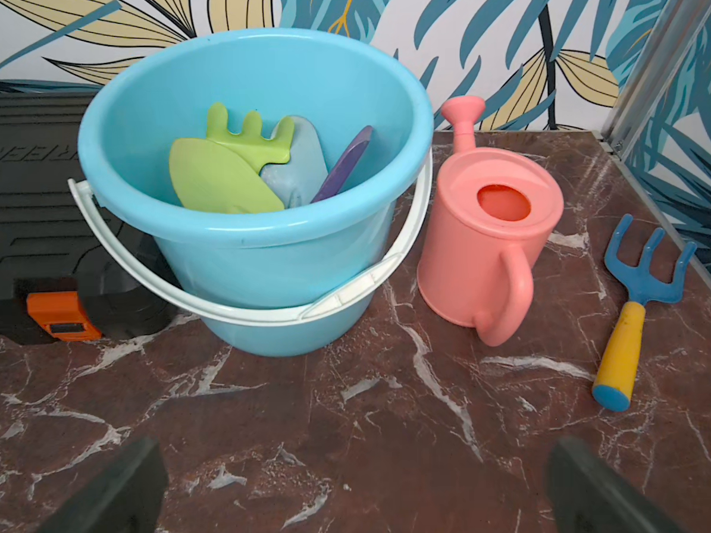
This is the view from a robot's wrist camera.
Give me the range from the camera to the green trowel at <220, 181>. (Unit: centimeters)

31.3cm.

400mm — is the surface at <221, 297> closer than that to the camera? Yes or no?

Yes

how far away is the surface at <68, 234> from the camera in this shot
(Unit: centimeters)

About 31.8cm from the camera.

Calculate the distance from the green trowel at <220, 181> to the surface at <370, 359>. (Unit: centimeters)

About 18.5cm apart.

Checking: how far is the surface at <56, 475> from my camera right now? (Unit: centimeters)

29.3cm or so.

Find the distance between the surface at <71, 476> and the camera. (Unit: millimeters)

I'd estimate 292mm.

